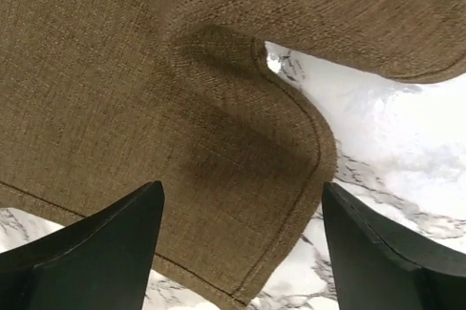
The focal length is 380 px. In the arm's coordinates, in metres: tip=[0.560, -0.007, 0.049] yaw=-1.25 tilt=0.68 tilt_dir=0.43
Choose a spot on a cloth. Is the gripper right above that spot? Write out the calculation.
Cloth: pixel (109, 31)
Spot straight below the gripper: (247, 176)
Offset right in the picture ~ -0.061 m
Offset up in the picture ~ 0.064 m
Picture right, in the arm's axes = (cos(yaw), sin(yaw)) = (cos(-1.25), sin(-1.25)) = (0.315, -0.949)
Picture up, in the arm's axes = (-sin(yaw), cos(yaw)) = (0.949, 0.315)
Move = offset right * picture right + offset up * picture up = -0.061 * (0.315, -0.949) + 0.064 * (0.949, 0.315) = (0.042, 0.078) m
Target = tip + move = (0.560, -0.007) + (0.042, 0.078) = (0.602, 0.071) m
Length of the move = sqrt(0.042**2 + 0.078**2) = 0.089 m
Lined up (within 0.02 m)? 0.089 >= 0.02, so no
